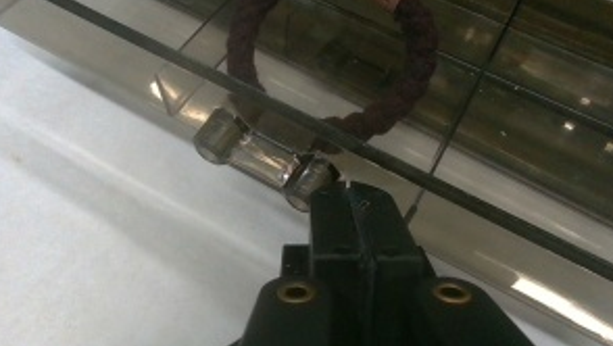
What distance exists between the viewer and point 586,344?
0.410 feet

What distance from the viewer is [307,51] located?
0.604 ft

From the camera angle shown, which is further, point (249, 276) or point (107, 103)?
point (107, 103)

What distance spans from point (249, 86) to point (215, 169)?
70 mm

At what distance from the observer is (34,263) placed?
0.137 metres

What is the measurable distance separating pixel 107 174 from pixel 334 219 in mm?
103

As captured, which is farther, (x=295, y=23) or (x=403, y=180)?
(x=295, y=23)

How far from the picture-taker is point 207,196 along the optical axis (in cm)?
15.4

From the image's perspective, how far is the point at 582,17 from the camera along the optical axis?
21.1 centimetres

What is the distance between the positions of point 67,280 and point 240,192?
0.060 meters

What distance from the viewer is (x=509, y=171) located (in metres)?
0.165

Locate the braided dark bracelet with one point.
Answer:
(334, 42)

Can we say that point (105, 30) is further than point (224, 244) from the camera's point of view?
No

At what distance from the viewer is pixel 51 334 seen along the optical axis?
125mm

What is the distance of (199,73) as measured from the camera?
9.7 cm

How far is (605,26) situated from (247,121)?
193 millimetres

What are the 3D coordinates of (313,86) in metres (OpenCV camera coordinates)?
(0.003, -0.035, 0.185)

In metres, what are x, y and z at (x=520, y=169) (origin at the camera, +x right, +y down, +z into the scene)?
(0.077, -0.001, 0.163)
